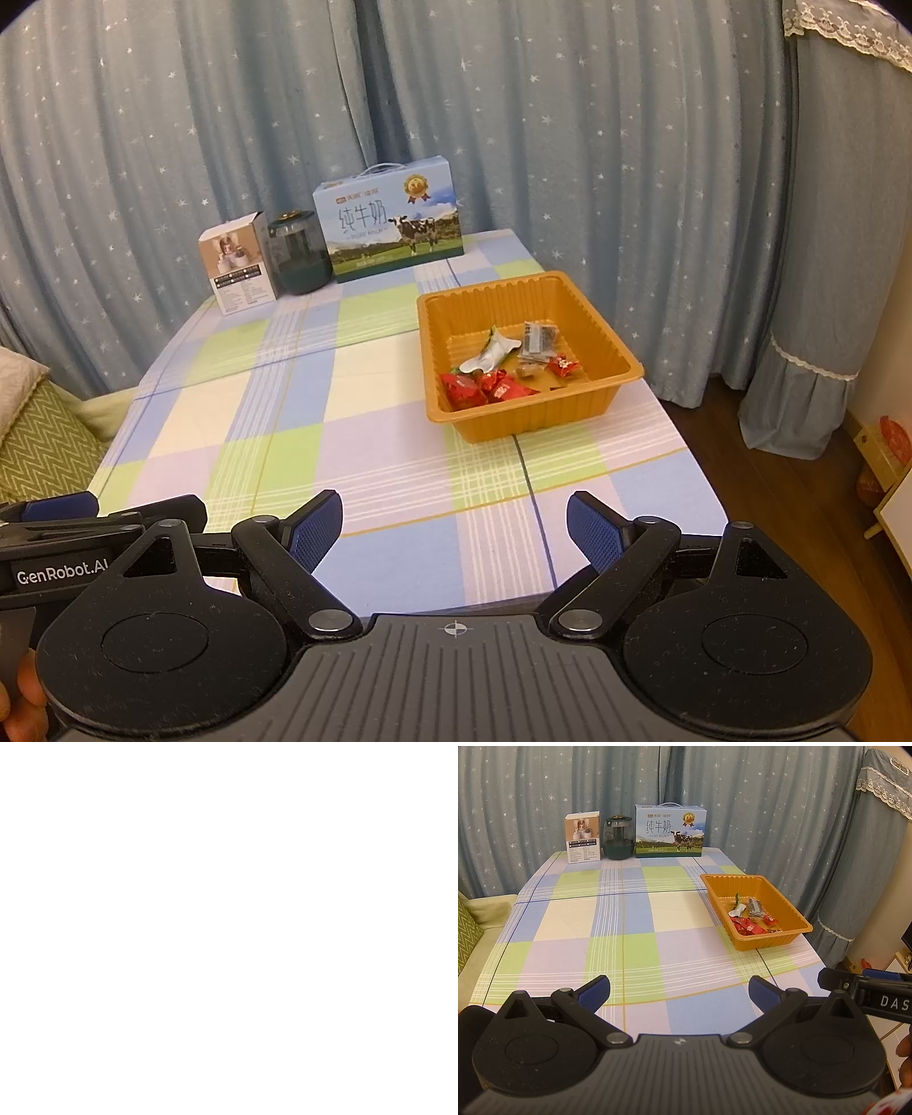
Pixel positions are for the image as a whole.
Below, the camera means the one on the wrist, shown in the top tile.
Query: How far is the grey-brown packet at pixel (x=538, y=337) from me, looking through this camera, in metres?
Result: Depth: 0.545 metres.
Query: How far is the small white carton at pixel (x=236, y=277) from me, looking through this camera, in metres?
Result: Depth: 0.809 metres.
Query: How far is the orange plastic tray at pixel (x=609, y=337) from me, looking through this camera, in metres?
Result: Depth: 0.451 metres.
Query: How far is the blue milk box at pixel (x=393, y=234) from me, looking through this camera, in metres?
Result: Depth: 0.822 metres.
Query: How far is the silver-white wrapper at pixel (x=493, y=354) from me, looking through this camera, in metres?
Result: Depth: 0.533 metres.
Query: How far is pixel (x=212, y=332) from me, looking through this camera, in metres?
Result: Depth: 0.797 metres.
